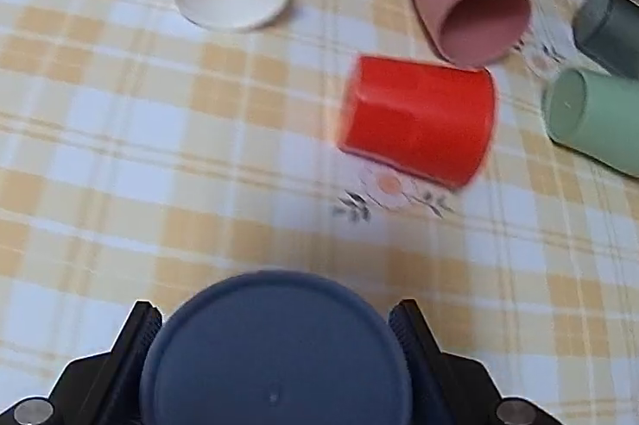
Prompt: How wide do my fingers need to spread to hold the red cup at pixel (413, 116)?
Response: around 2.8 inches

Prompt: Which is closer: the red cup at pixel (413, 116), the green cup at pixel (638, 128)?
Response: the red cup

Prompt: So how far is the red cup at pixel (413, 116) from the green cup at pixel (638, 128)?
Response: around 7.4 inches

